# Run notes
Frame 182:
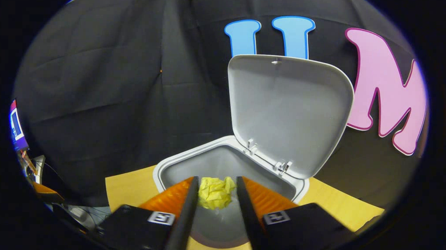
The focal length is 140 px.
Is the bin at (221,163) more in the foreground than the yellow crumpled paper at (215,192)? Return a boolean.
false

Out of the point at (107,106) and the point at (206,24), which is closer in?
the point at (206,24)

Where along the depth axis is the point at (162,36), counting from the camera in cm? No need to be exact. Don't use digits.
forty-eight centimetres

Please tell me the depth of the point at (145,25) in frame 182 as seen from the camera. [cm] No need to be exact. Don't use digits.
forty-three centimetres

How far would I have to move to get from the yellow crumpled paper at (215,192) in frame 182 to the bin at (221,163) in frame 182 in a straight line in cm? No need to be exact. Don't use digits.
twenty-one centimetres

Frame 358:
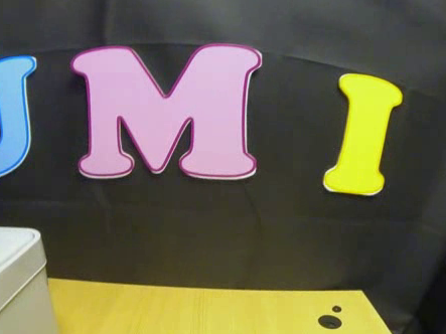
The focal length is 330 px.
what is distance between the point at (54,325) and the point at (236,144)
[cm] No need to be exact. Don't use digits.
fifty centimetres

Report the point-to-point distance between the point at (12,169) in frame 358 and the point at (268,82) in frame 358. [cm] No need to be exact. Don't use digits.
fifty-seven centimetres

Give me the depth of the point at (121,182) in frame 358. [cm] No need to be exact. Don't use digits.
sixty-four centimetres

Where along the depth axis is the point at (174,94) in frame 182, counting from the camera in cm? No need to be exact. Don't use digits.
seventy-one centimetres

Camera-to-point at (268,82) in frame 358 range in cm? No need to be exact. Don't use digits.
sixty-one centimetres

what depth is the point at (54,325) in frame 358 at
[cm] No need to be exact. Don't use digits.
thirty-eight centimetres

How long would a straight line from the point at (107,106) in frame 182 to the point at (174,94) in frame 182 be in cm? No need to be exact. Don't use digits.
forty-seven centimetres

